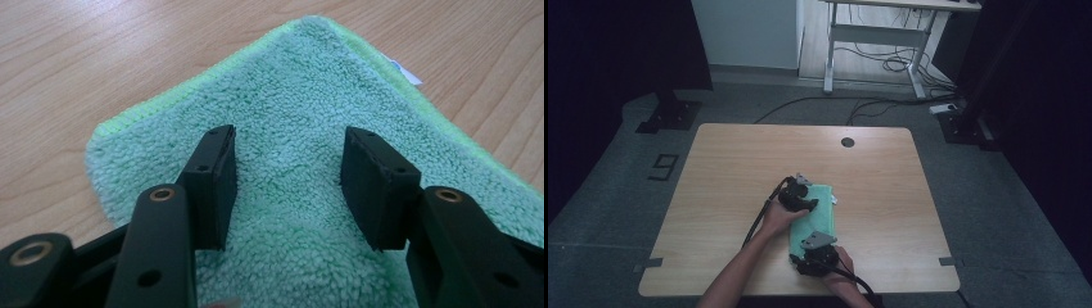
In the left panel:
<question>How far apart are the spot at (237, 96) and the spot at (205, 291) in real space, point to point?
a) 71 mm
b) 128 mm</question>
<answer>a)</answer>
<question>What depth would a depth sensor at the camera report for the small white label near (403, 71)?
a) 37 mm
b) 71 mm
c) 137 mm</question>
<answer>c)</answer>
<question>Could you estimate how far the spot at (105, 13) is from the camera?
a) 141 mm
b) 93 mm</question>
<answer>a)</answer>
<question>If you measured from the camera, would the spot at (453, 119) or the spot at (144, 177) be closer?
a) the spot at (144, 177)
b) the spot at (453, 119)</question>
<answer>a)</answer>
